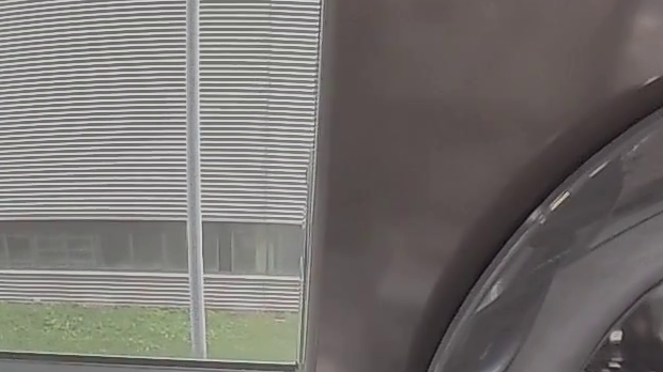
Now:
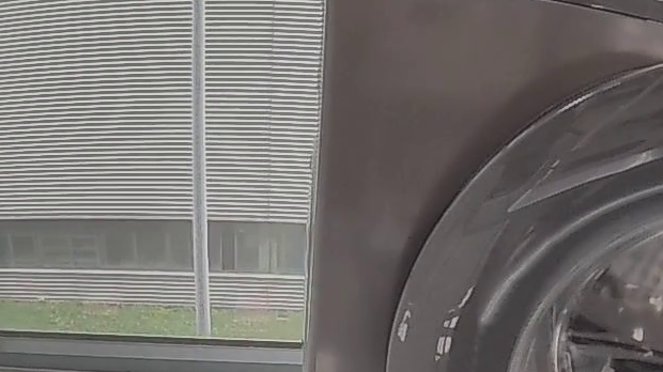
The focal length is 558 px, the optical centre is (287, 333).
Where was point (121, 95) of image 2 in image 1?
[101, 98]
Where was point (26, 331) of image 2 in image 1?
[3, 352]
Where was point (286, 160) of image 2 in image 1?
[281, 161]
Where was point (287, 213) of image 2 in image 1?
[283, 214]
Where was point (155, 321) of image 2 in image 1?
[141, 341]
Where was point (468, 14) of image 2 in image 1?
out of view
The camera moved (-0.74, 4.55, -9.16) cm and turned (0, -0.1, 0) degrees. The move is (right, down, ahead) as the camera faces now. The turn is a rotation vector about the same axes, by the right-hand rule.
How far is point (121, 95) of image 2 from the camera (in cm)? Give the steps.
Same point in image 1: (101, 98)
Lens distortion: too large to triangulate
Depth by eye: about 103.8 cm
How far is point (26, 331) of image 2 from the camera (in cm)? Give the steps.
Same point in image 1: (3, 352)
Lens distortion: too large to triangulate
Depth by eye: about 128.4 cm
